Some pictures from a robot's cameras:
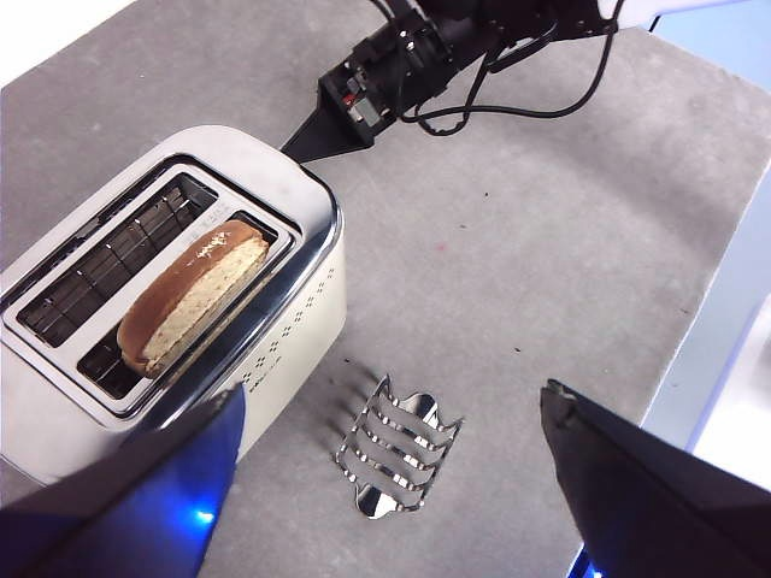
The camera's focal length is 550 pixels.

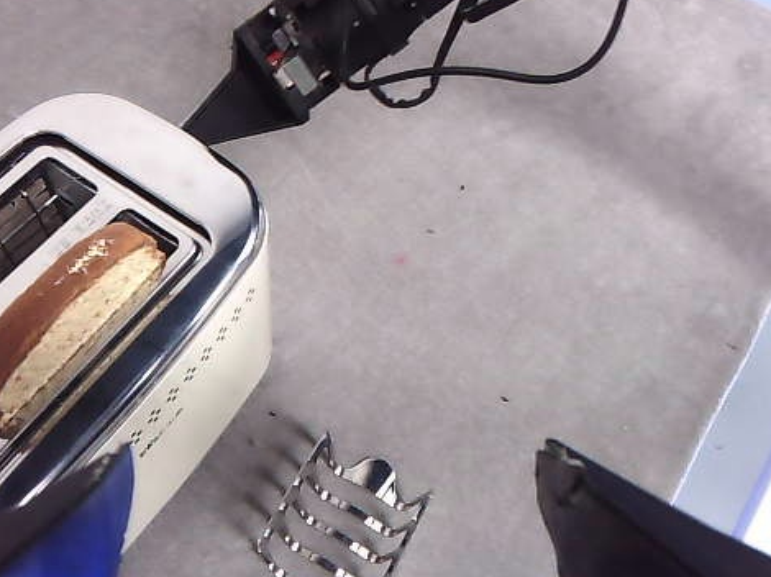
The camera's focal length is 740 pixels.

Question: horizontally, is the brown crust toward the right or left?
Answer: Left.

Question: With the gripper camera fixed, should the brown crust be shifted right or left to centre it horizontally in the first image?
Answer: Right.

